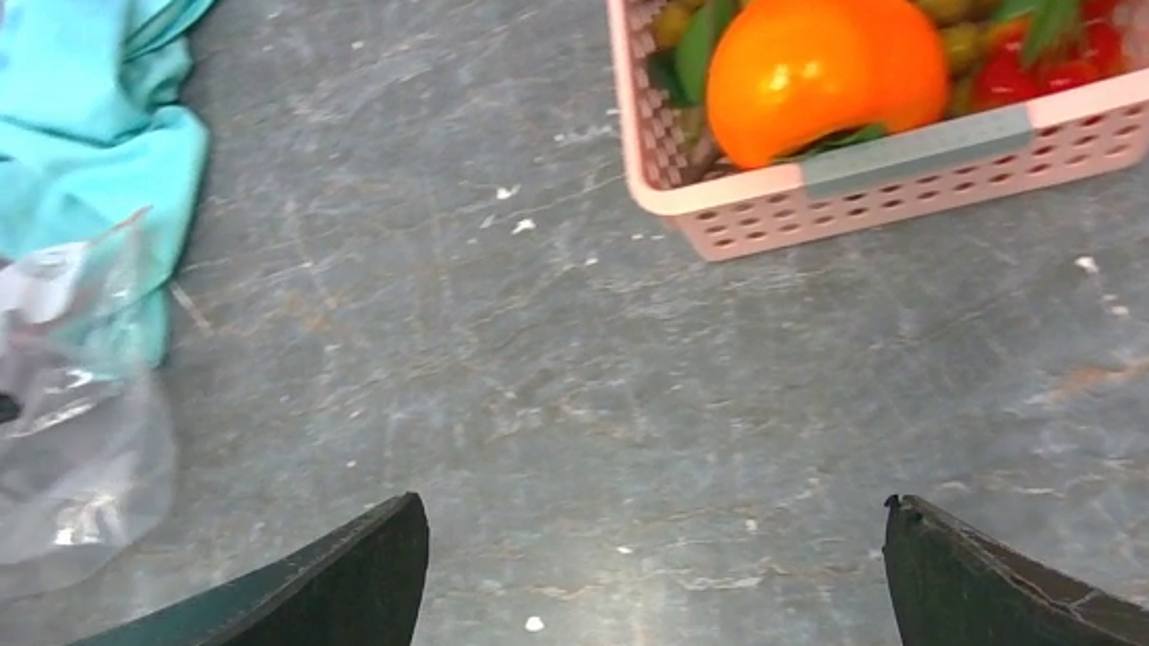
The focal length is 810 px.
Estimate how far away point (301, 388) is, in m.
0.447
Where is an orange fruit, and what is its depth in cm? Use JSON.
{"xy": [831, 54], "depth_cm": 26.3}
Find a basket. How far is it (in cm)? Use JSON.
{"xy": [1114, 106], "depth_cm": 26.4}
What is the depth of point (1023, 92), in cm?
31.0
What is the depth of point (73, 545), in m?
0.473
